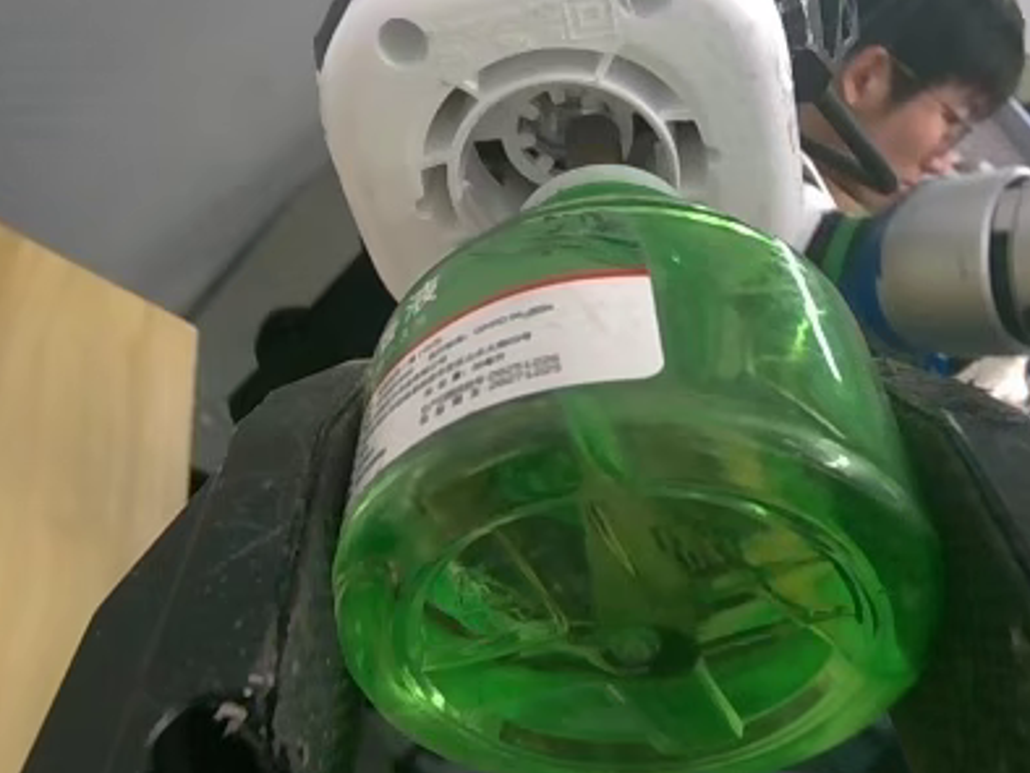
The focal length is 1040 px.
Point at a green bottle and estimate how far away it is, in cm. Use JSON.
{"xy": [639, 557], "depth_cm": 6.9}
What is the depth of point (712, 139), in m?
0.119
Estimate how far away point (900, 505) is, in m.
0.067
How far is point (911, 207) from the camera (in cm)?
35.1
